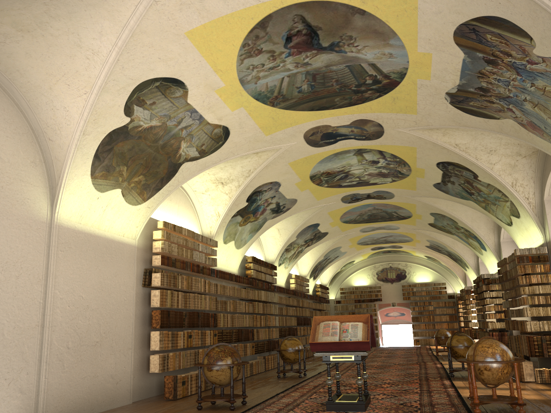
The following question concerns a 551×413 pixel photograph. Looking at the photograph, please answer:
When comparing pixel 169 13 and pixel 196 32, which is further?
pixel 196 32

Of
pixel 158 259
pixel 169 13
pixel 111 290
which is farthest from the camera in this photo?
pixel 158 259

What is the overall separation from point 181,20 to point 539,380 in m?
12.9

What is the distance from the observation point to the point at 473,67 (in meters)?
9.85

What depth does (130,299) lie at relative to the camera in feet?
40.9

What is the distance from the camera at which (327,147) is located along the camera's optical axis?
1585 cm

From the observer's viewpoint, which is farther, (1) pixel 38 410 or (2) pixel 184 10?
(1) pixel 38 410

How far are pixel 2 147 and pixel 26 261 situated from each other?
222 cm

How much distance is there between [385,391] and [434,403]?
2.24 metres

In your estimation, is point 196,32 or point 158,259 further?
point 158,259

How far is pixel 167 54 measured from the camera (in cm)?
946

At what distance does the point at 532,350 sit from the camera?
13.6 meters

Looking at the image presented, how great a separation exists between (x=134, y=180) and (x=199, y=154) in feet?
6.70

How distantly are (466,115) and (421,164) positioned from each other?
16.1 feet

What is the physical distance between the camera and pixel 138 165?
38.7ft

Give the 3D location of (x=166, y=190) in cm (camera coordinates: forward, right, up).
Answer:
(1337, -304, 44)

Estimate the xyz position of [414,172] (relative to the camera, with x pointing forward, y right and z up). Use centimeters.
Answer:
(1787, 516, 128)

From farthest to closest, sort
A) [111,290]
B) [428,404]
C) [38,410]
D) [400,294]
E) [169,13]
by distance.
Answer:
[400,294] → [111,290] → [428,404] → [38,410] → [169,13]

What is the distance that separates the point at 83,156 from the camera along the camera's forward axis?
1023 centimetres

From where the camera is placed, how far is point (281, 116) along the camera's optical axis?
43.1 feet

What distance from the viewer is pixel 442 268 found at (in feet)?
128

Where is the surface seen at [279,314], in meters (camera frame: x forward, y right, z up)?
(24.04, 0.18, -5.41)

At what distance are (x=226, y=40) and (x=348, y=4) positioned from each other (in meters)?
2.48
